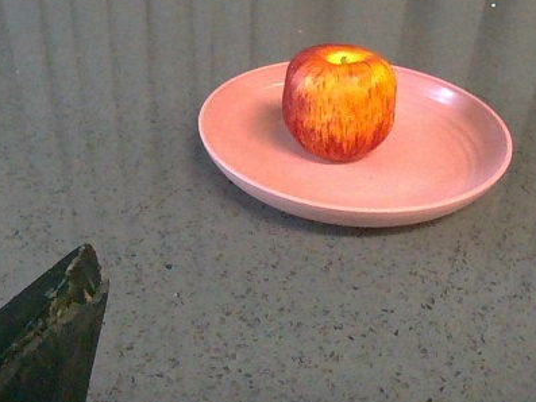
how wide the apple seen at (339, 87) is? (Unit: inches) 2.6 in.
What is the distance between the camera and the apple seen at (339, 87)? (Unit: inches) 12.0 in.
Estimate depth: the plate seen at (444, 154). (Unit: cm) 34.7 cm.
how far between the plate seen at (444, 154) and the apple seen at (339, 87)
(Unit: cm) 9.3 cm.
